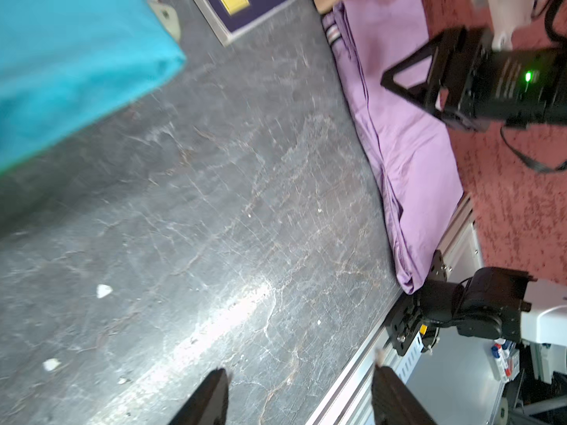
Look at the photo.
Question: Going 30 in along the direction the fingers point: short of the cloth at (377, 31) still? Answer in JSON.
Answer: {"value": false}

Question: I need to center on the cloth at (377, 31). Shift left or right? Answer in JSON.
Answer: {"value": "right"}

